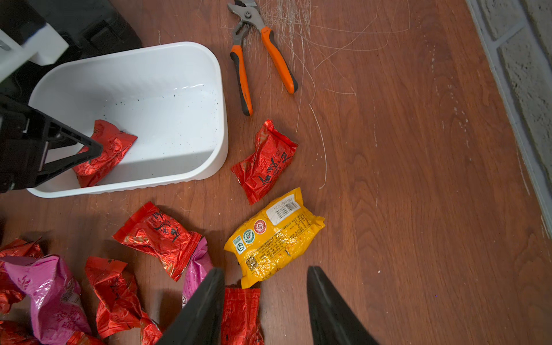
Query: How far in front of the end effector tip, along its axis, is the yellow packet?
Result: 105mm.
